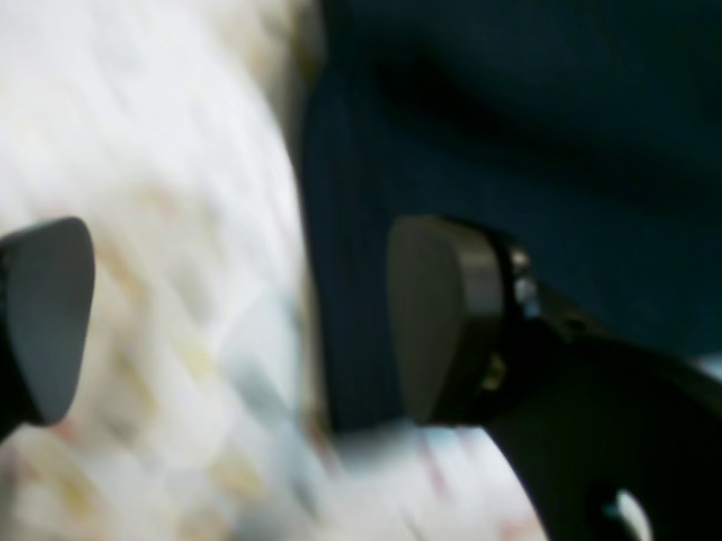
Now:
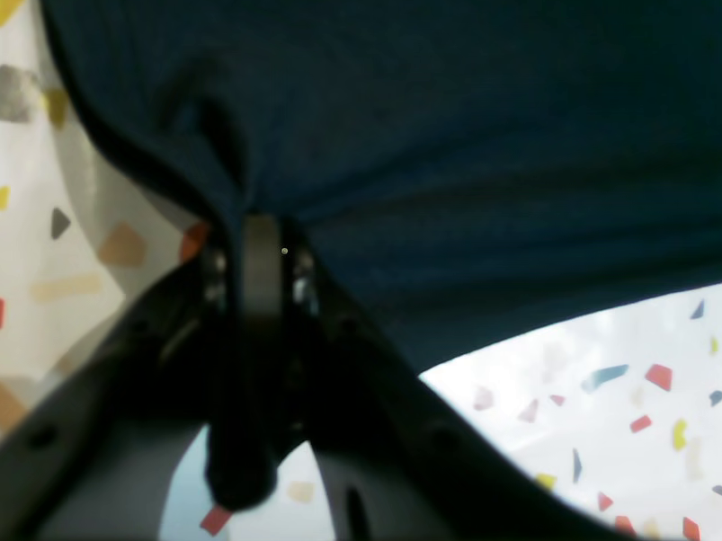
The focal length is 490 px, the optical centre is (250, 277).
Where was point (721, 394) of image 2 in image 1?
out of view
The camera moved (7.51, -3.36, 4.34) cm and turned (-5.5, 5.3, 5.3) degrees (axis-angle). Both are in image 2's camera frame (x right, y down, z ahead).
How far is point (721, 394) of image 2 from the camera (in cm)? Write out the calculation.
In image 1: out of view, so can't triangulate
Estimated depth ≈ 18.9 cm
